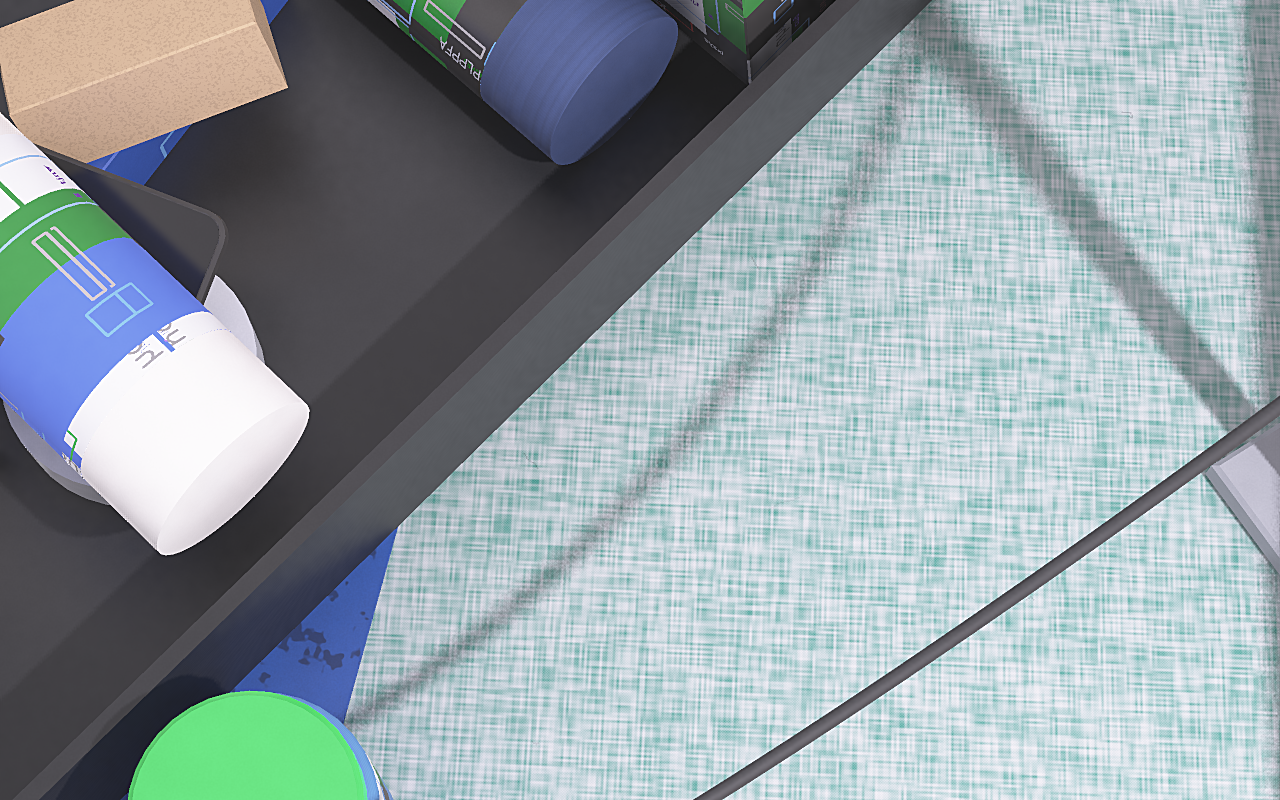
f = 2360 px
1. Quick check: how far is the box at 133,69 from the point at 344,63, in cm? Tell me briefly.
Looks like 11.8cm.
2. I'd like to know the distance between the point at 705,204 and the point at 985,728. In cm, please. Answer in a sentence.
I'd say 24.0cm.
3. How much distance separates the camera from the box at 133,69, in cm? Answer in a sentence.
The box at 133,69 sits about 92.0cm away.
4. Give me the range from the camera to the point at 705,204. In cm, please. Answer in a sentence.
The point at 705,204 sits about 97.2cm away.
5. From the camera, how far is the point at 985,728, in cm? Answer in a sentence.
The camera is 92.2cm from the point at 985,728.
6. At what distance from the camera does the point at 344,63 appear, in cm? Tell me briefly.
About 101.4cm.
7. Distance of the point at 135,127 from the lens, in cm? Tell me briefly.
Somewhere near 94.5cm.
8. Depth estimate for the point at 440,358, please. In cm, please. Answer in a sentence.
Its depth is about 96.9cm.
